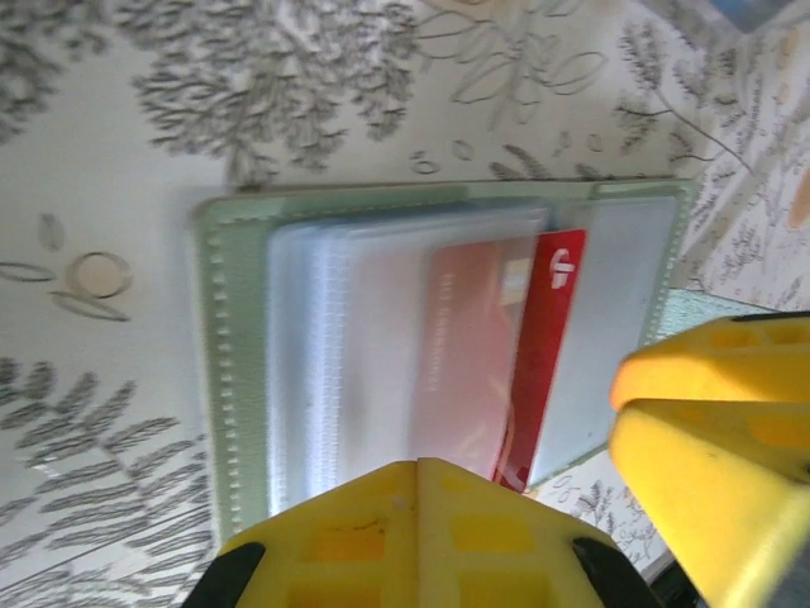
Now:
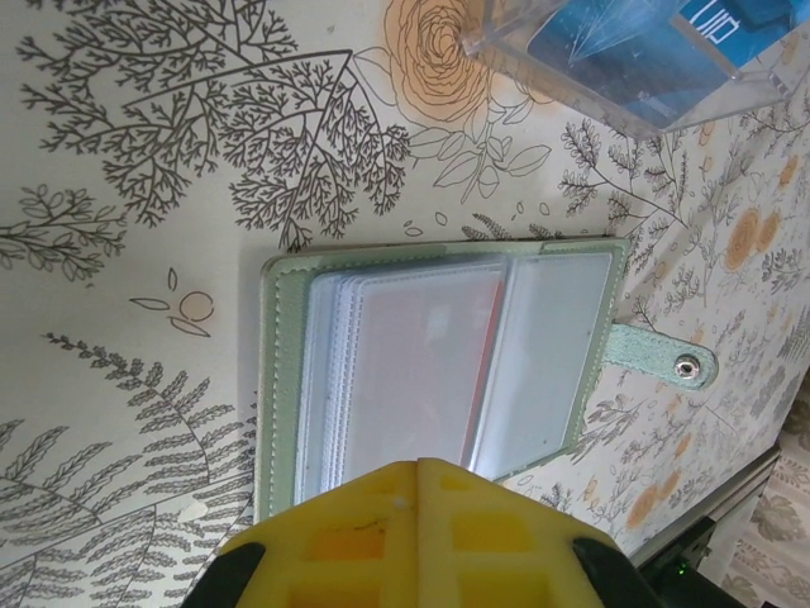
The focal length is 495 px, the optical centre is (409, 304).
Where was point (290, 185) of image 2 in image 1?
[237, 87]
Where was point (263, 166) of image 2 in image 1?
[189, 51]
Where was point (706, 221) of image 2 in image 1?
[774, 167]
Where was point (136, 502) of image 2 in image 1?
[35, 562]
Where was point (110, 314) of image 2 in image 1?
out of view
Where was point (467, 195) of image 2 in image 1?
[497, 118]
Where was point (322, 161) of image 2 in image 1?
[285, 51]
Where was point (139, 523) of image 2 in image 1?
[45, 590]
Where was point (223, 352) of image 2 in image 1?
[151, 344]
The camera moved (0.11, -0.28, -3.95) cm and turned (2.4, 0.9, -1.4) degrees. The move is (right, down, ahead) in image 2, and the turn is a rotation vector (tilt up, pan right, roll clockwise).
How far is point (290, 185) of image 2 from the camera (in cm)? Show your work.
In image 1: (237, 87)
Lens distortion: small
Without the rotation = (237, 87) rotated by (-2.4, -0.9, 1.4) degrees = (236, 106)
Disparity in y = 106 − 185 = -79 px
Pixels from centre = 106 − 304 = -198 px
Depth = (focal length × move down − pixels from centre × move ahead) / disparity = (495 × (-0.28) − (-198) × (-3.95)) / (-79) = (-138.6 − 782.1) / (-79) = -920.7 / (-79) = 11.7 cm
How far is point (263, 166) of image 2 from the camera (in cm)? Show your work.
In image 1: (189, 51)
Lens distortion: small
Without the rotation = (189, 51) rotated by (-2.4, -0.9, 1.4) degrees = (190, 70)
Disparity in y = 70 − 166 = -96 px
Pixels from centre = 70 − 304 = -234 px
Depth = (focal length × move down − pixels from centre × move ahead) / disparity = (495 × (-0.28) − (-234) × (-3.95)) / (-96) = (-138.6 − 924.3) / (-96) = -1062.9 / (-96) = 11.1 cm
